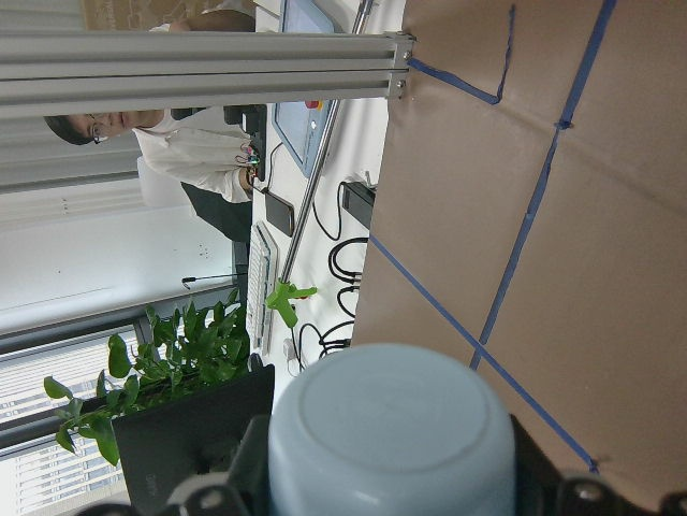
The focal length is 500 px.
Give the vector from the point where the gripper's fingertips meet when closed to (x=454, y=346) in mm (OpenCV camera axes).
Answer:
(115, 46, 424)

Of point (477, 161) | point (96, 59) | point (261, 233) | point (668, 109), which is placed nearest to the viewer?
point (668, 109)

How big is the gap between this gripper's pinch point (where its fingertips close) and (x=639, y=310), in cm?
30.1

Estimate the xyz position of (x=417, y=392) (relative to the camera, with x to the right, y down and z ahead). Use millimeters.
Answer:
(17, 32, 118)

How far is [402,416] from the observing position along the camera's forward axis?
11.1 cm

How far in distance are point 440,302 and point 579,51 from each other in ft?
1.003

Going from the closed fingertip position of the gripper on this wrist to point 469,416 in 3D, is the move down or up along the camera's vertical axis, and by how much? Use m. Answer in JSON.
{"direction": "up", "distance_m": 0.023}

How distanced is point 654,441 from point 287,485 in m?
0.387

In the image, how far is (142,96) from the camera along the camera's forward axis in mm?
431

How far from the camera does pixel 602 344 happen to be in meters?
0.409

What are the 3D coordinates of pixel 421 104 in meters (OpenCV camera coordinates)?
(0.083, -0.169, 0.551)

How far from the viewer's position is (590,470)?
17.45 inches

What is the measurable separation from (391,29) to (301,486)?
2.289 feet

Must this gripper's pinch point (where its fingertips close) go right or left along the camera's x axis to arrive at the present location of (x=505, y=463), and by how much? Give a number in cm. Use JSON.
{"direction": "right", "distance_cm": 2.2}

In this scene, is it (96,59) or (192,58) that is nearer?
(96,59)

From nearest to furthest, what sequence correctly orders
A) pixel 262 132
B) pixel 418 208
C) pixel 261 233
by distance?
pixel 418 208, pixel 262 132, pixel 261 233

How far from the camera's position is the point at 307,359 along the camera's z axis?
1.219m

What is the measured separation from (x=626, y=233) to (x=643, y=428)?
0.508 ft

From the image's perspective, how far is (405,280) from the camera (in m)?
0.649

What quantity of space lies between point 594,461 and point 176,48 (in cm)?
51.0

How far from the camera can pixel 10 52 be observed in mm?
372

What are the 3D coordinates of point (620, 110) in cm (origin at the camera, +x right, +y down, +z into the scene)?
(19.8, -10.6, 35.9)

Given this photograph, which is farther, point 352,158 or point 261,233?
point 261,233

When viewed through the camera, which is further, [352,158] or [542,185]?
[352,158]

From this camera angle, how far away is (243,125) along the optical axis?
1.185m

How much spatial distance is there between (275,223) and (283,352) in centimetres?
35.9

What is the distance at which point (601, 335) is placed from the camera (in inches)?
16.07
